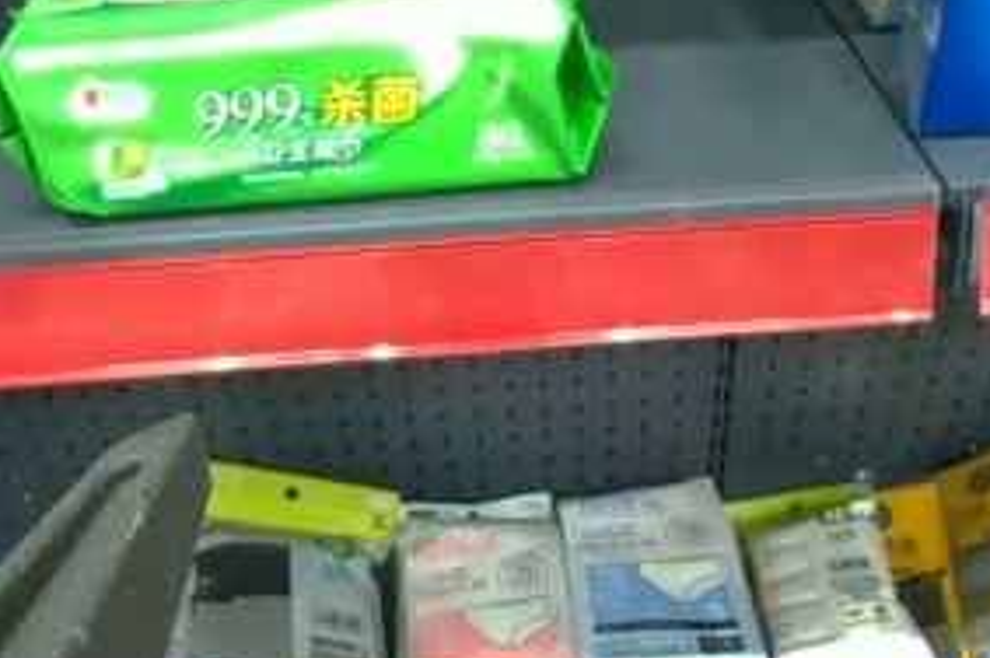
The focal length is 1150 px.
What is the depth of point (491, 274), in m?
0.387
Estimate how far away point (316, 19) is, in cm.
36.1
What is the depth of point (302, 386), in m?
0.772
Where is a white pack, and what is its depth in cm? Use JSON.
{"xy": [848, 642], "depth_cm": 73.4}
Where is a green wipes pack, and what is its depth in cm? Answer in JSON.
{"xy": [334, 54], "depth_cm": 36.6}
